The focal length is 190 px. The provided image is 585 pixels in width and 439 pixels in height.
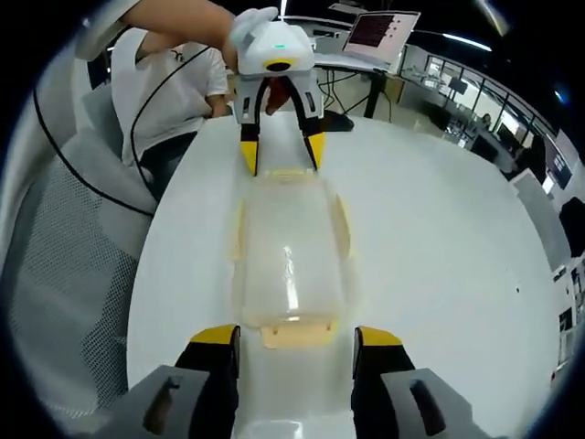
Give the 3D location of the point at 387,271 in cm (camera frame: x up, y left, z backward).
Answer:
(-3.8, -9.5, -17.7)

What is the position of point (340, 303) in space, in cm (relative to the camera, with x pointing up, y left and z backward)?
(-6.1, -4.1, -15.8)

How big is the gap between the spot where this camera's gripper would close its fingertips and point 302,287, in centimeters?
3.9

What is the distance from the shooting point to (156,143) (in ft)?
1.420

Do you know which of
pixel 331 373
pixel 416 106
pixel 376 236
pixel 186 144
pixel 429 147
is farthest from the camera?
pixel 416 106

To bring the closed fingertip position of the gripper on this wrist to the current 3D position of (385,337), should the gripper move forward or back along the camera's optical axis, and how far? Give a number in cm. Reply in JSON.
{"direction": "back", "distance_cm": 4.1}

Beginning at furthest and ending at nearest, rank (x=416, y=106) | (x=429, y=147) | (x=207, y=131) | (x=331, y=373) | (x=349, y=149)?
1. (x=416, y=106)
2. (x=429, y=147)
3. (x=207, y=131)
4. (x=349, y=149)
5. (x=331, y=373)

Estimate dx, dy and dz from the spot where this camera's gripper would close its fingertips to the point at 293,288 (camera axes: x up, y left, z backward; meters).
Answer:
(0.008, 0.011, -0.037)

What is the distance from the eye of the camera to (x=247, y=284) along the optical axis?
16.4 centimetres

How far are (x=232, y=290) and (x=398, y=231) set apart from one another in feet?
0.629

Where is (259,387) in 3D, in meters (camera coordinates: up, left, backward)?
(-0.120, 0.027, -0.115)

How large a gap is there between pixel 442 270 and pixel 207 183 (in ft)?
1.060

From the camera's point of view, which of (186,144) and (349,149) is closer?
(349,149)

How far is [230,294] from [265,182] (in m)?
0.147

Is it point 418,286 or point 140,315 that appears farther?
point 418,286

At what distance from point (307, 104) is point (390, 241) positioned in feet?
0.613

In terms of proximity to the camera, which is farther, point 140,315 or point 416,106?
point 416,106

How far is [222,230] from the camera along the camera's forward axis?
0.196m

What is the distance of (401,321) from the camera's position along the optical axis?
5.82 inches

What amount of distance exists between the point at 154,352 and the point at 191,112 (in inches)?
26.33

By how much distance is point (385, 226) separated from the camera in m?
0.210

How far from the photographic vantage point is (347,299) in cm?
16.0

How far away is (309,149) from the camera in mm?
225

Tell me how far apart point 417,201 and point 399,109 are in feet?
13.911

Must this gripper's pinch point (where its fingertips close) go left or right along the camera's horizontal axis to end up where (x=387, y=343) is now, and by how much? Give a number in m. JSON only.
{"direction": "right", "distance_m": 0.038}

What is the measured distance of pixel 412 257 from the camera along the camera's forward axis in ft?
0.615

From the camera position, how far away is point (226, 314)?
0.485ft
